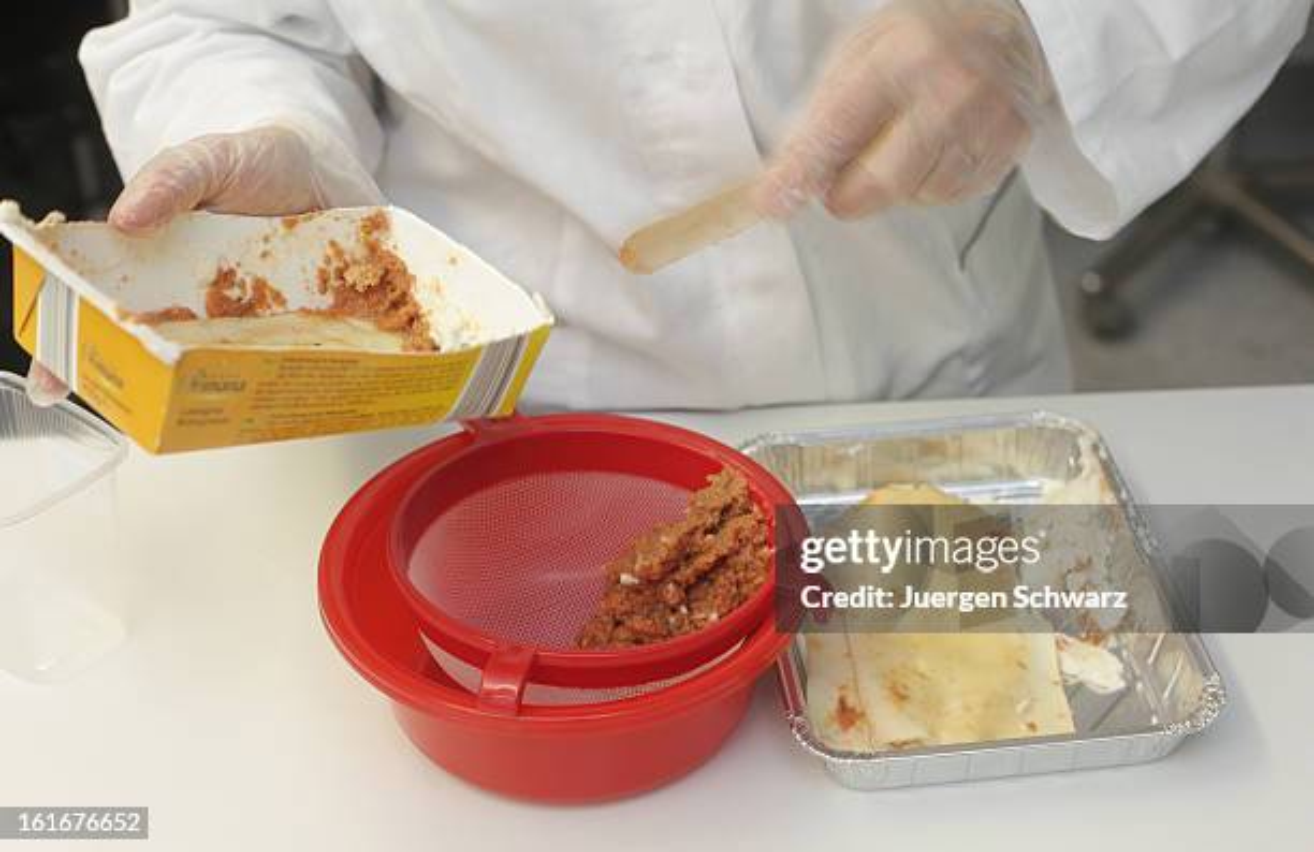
point-to-point distance the transparent latex glove @ x=232, y=187–the aluminum foil tray @ x=999, y=477 (centimeters): 39
the aluminum foil tray @ x=999, y=477 depth (centimeters): 102
depth to the transparent latex glove @ x=232, y=187 (centimeters): 89
